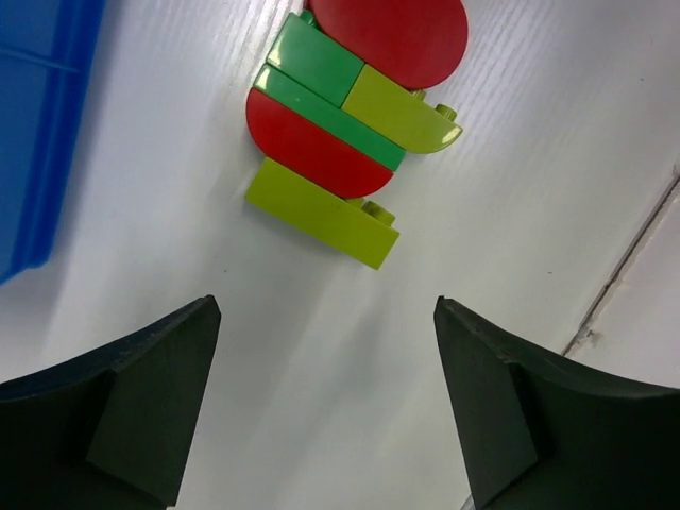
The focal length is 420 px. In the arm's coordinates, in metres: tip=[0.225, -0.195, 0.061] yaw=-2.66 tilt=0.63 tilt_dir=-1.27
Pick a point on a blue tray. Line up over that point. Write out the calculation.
Blue tray: pixel (48, 36)
Where the gripper would land: (314, 264)
Gap right in the image ≈ -0.093 m
Gap up in the image ≈ 0.095 m
Image right, in the arm's axes = (cos(yaw), sin(yaw)) = (cos(-2.66), sin(-2.66)) = (-0.886, -0.463)
Image up, in the arm's axes = (-sin(yaw), cos(yaw)) = (0.463, -0.886)
Move = gap right × image right + gap up × image up = -0.093 × (-0.886, -0.463) + 0.095 × (0.463, -0.886) = (0.126, -0.041) m
New position = tip + move = (0.225, -0.195) + (0.126, -0.041) = (0.351, -0.236) m
Length of the move = √(0.126² + (-0.041)²) = 0.133 m
Lined up before moving (within 0.02 m)? 0.133 ≥ 0.02, so no
